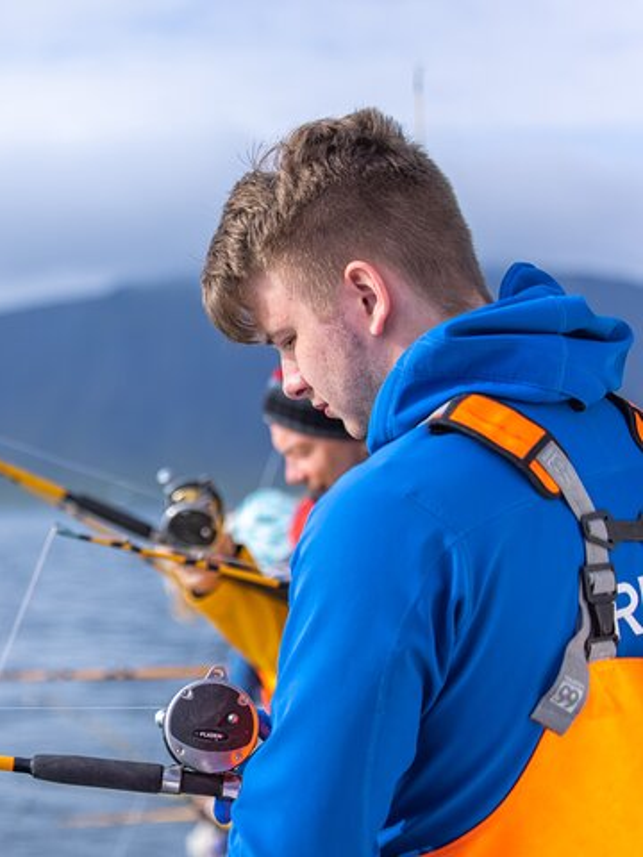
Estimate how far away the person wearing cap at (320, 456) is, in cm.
444.5
